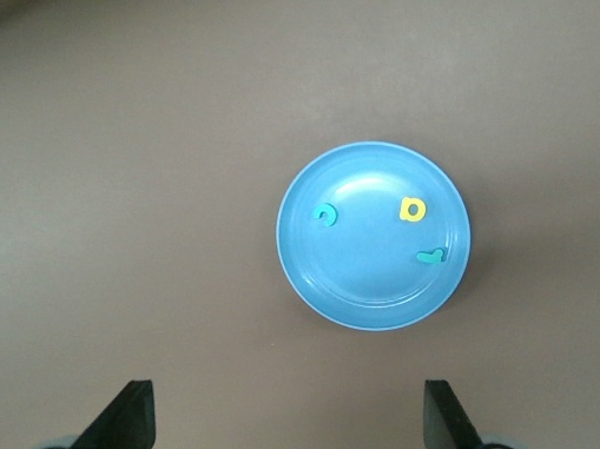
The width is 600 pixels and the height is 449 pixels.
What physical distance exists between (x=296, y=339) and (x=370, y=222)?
16.4 centimetres

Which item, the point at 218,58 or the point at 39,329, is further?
the point at 39,329

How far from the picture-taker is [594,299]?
0.444 meters

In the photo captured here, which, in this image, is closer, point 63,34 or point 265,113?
point 265,113

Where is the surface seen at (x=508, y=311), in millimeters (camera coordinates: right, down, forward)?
(217, 91, 466)

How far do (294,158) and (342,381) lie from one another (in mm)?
258

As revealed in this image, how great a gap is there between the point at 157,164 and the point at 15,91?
200 mm

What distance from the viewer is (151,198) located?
53.8cm

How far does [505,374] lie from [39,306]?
572mm

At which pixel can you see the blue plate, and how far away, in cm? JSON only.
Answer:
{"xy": [363, 276], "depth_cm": 48.9}

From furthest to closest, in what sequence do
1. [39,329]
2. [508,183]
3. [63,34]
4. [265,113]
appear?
[39,329]
[63,34]
[265,113]
[508,183]

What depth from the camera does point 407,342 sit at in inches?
19.57

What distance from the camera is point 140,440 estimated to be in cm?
14.1

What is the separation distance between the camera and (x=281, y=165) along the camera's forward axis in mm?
495

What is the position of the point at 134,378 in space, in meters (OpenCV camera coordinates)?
(-0.209, 0.196, 0.589)

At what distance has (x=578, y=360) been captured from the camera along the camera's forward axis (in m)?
0.458

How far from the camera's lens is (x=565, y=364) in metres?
0.462

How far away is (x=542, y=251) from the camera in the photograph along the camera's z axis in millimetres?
448
